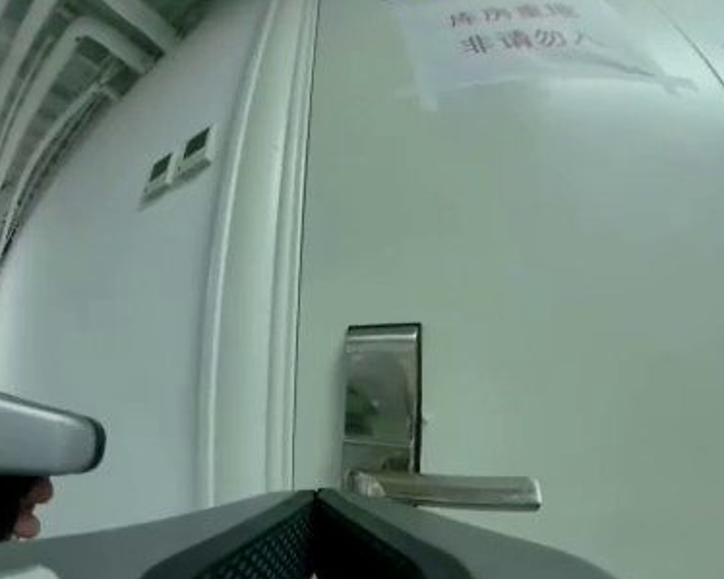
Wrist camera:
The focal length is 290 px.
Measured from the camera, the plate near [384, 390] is 24.3 cm away.
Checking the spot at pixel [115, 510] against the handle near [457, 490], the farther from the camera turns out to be the spot at pixel [115, 510].
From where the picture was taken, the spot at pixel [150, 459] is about 31.7 cm away.
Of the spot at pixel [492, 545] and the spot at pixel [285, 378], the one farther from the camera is the spot at pixel [285, 378].
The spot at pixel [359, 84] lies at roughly 37.3 cm from the camera.
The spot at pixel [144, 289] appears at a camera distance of 42.2 cm.
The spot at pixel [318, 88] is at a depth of 40.1 cm.
